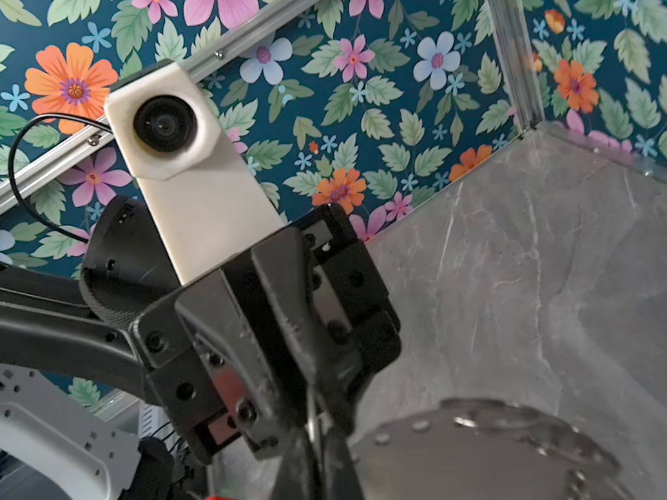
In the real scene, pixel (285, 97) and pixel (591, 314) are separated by 49.9 centimeters, point to point.
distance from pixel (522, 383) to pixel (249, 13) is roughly 57.1 centimeters
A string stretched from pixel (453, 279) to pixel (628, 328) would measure 21.1 centimeters.
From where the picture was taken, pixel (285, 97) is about 67.5 centimeters away.
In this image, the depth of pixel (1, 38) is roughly 51.5 centimeters.
